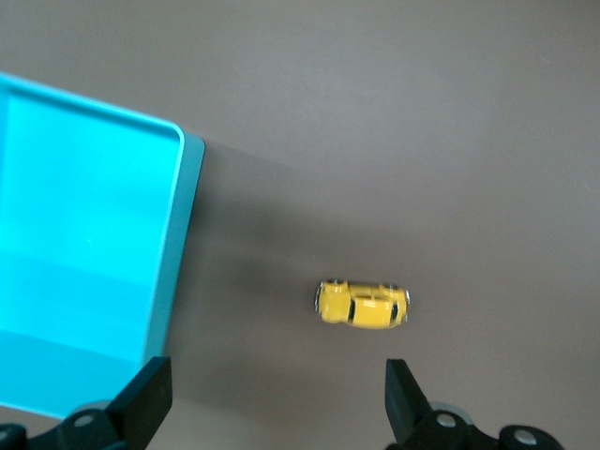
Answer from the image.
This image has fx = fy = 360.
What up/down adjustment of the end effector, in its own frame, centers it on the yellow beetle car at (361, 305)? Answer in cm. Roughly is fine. 5 cm down
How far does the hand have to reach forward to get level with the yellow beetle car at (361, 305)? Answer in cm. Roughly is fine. 25 cm
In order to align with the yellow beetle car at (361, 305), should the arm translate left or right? right
